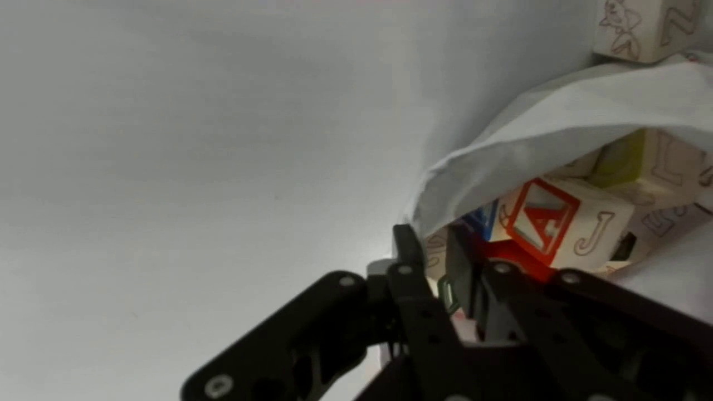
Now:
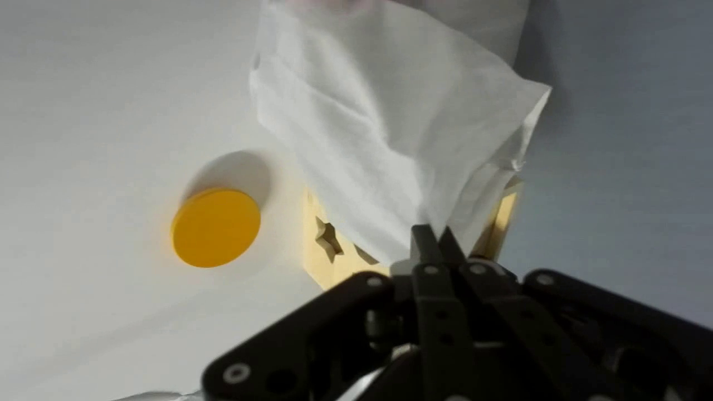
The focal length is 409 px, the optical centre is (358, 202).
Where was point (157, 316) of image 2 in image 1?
out of view
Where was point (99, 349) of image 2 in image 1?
out of view
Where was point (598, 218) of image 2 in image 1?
out of view
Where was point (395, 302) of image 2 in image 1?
on the gripper
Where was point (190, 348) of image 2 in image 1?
out of view
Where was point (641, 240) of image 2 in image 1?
out of view
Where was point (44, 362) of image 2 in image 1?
out of view
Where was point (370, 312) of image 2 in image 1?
on the gripper
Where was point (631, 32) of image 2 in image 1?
out of view
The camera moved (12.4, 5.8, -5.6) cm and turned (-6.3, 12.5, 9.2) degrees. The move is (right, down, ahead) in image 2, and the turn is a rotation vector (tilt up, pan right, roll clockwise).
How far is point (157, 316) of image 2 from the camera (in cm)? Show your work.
Match in image 1: out of view, so can't triangulate
Depth by eye ≈ 35.5 cm
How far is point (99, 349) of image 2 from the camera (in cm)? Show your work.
Match in image 1: out of view, so can't triangulate
Depth by eye ≈ 33.5 cm
